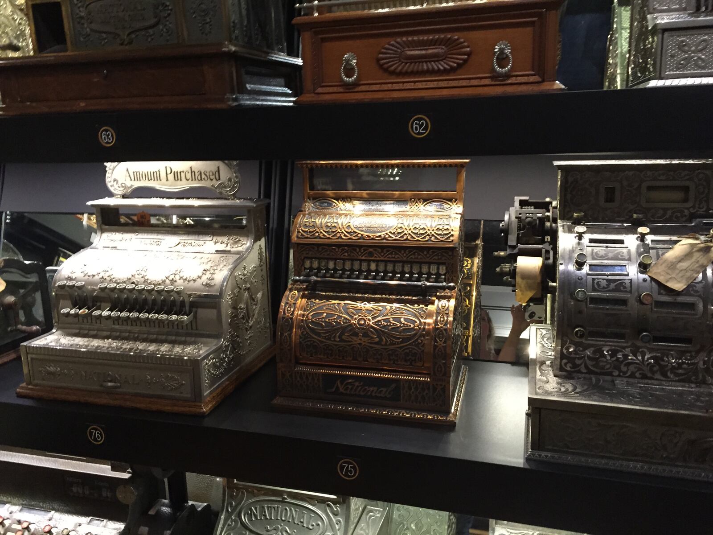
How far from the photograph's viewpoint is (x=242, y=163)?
2215 mm

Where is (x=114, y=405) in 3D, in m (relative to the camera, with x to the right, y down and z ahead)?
(-0.72, 0.41, 1.65)

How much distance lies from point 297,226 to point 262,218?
0.23 m

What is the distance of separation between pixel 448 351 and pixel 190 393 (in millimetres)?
748

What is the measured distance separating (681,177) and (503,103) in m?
0.61

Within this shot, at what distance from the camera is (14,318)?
6.81 feet

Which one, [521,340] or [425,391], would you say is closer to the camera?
[425,391]

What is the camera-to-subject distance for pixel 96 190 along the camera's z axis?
7.88ft

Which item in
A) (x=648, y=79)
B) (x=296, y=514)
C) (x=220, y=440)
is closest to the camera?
(x=648, y=79)

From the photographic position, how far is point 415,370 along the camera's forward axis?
1.53m

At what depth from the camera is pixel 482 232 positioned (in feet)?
6.35

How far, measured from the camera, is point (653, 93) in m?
1.10

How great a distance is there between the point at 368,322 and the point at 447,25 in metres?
0.79

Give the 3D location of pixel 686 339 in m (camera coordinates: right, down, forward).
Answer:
(0.79, 0.17, 1.33)

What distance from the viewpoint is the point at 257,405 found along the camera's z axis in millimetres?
1662

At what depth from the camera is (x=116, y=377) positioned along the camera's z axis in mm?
1652

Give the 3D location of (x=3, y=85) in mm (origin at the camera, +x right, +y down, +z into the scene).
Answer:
(-1008, -520, 1580)

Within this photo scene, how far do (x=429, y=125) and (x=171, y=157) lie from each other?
661mm

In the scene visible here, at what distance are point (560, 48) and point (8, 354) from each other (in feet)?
7.14

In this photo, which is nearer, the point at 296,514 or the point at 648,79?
the point at 648,79

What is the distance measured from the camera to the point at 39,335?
2.10m

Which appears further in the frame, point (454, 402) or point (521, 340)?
point (521, 340)

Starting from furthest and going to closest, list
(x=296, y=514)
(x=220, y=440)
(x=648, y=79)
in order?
1. (x=296, y=514)
2. (x=220, y=440)
3. (x=648, y=79)
